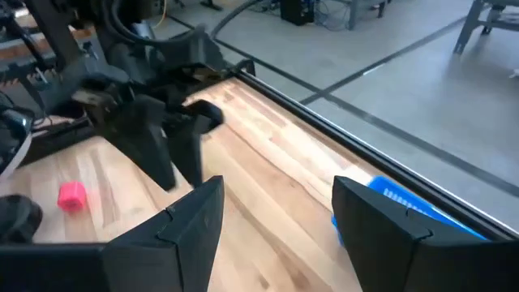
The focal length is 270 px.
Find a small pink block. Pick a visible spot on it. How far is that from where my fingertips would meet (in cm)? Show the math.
Where the fingertips would meet: at (283, 188), depth ≈ 10.9 cm
Small pink block: at (73, 193), depth ≈ 44.7 cm
Ahead = object depth - fingertip depth = 44.7 - 10.9 = 33.8 cm
Right of the fingertips ≈ -32.6 cm
Down from the fingertips ≈ 6.7 cm
Distance = √(ahead² + right² + down²) = √(33.8² + (-32.6)² + 6.7²) = 47.4 cm
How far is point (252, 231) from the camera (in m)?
0.400
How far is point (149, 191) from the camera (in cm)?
47.7
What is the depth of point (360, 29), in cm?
305.8
